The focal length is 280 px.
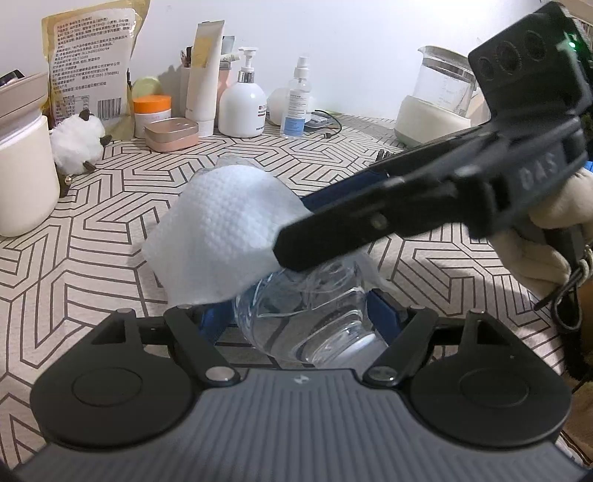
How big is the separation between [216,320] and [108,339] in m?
0.047

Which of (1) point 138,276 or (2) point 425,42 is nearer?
(1) point 138,276

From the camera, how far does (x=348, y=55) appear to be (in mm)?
570

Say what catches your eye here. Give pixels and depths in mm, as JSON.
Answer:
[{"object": "patterned counter", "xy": [415, 263], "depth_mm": 227}, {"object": "white embossed paper towel", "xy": [222, 230], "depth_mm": 121}]

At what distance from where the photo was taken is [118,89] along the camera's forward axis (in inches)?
11.67

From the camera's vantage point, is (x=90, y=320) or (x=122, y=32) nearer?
(x=90, y=320)

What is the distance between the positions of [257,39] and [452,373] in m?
0.615

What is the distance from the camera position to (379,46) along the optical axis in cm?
57.7

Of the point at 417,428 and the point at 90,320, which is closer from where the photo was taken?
the point at 417,428

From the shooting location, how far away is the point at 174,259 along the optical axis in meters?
0.136

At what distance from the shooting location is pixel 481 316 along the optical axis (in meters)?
0.079

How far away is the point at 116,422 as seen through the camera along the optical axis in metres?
0.038

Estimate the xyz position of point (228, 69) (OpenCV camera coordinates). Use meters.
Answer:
(-0.116, -0.263, 0.387)

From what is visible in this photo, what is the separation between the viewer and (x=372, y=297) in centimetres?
12.0

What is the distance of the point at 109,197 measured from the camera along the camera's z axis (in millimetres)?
228

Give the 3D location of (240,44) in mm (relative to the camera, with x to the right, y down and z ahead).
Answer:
(-121, -381, 464)

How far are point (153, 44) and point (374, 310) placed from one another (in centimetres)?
55.7

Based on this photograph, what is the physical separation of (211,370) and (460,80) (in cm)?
61.5
